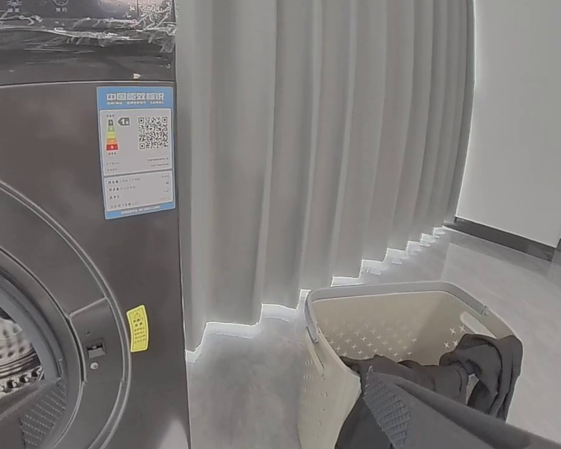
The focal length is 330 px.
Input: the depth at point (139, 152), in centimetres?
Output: About 25.0 cm.
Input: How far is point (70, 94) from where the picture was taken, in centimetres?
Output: About 19.9 cm.
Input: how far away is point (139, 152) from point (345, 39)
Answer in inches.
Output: About 39.8 in.
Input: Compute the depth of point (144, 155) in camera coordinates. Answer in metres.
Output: About 0.254 m.
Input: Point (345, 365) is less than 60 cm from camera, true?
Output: Yes.
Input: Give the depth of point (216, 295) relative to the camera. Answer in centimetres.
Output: About 102.3 cm.
